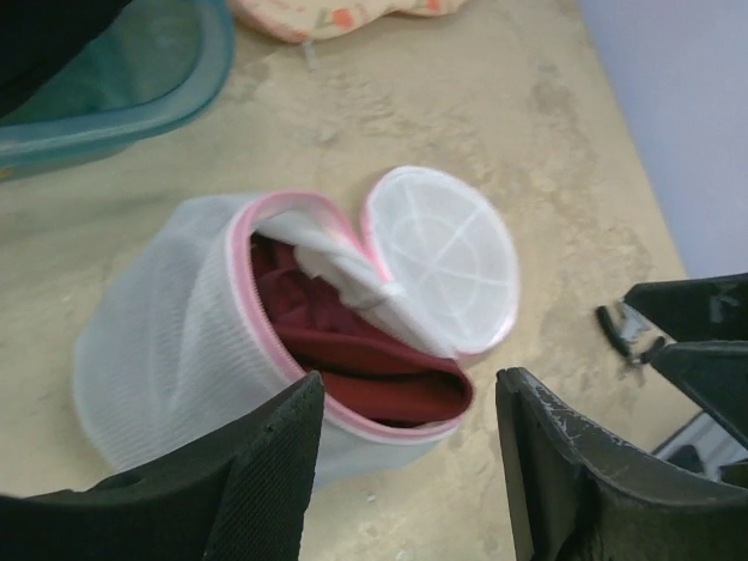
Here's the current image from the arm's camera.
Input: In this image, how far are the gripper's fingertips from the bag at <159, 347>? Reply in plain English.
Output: The straight-line distance between the gripper tips and the bag at <159, 347> is 119 millimetres.
